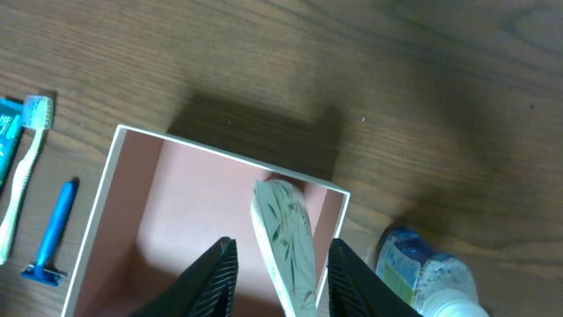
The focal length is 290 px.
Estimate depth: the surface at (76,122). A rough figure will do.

about 314 millimeters

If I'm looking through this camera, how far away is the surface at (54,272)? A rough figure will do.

about 313 millimeters

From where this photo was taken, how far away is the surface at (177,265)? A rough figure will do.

about 314 millimeters

